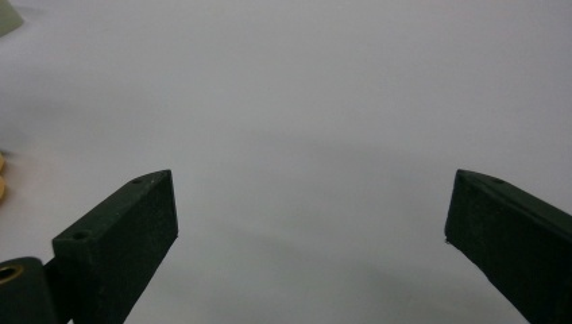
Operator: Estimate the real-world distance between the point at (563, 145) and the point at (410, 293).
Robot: 128 millimeters.
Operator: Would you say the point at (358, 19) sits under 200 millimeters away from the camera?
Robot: No.
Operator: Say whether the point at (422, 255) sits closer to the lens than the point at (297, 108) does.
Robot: Yes.
